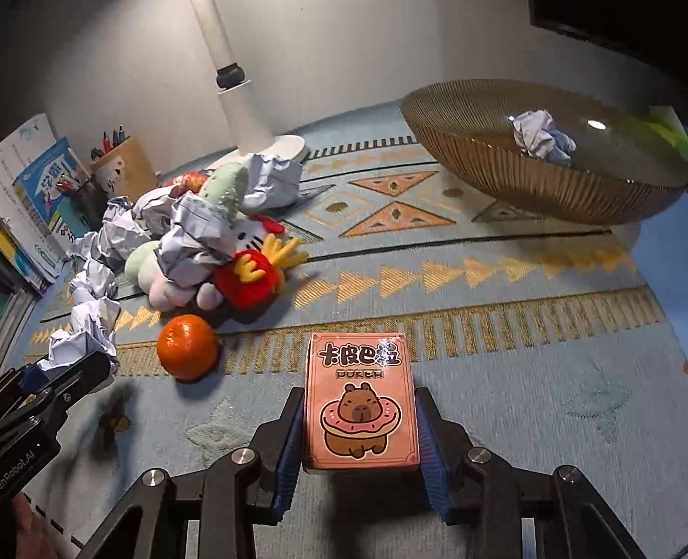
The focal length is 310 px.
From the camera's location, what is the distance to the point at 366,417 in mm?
100

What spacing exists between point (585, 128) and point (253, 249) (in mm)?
375

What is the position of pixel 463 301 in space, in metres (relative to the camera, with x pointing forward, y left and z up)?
(0.168, -0.068, -0.011)

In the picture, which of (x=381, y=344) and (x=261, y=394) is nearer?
(x=381, y=344)

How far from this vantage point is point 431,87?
27.7 centimetres

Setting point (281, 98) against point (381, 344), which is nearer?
point (381, 344)

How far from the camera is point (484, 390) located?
128mm

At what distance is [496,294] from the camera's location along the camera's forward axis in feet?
0.543

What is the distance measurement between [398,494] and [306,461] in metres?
0.048

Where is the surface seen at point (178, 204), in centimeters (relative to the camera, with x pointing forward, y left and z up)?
(17.3, 10.5, 5.0)

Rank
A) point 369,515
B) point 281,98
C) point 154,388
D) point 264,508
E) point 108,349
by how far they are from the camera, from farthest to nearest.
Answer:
point 281,98 → point 154,388 → point 108,349 → point 369,515 → point 264,508

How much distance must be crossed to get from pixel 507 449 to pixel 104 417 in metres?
0.262

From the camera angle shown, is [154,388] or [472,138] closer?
[154,388]

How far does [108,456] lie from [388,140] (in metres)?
0.419

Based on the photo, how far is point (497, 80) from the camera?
0.928ft

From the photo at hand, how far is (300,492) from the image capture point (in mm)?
113

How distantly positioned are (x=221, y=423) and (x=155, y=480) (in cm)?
9.4

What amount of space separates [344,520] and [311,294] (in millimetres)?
134

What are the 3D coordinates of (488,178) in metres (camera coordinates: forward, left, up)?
(0.172, -0.089, 0.066)

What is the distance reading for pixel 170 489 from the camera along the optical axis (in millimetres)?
57

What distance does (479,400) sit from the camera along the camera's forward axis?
125mm

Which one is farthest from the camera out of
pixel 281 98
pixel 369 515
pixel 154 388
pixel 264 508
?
pixel 281 98

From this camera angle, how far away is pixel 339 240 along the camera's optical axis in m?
0.231
